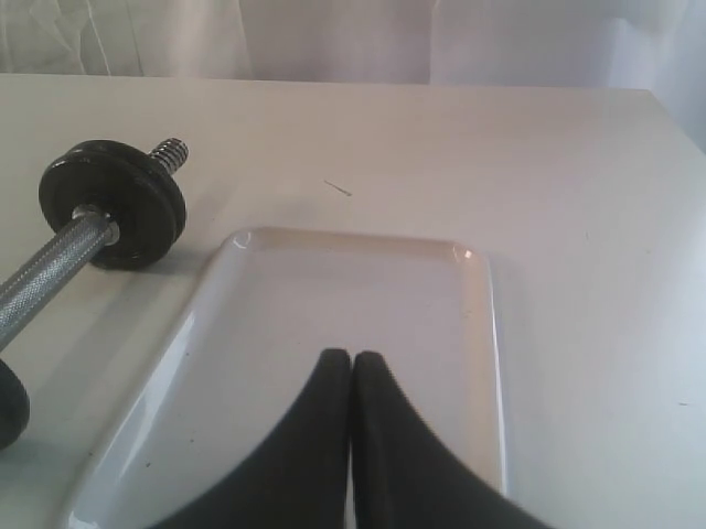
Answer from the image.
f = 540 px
Which is closer to where the photo was taken from, the point at (151, 193) or the point at (120, 425)?
Answer: point at (120, 425)
Estimate the extra distance from the camera to the point at (672, 153) compared with the point at (551, 349). I need it in mm. Number only.
Answer: 195
What's the range from the camera to the point at (244, 184) (mm)? Number only.
Answer: 515
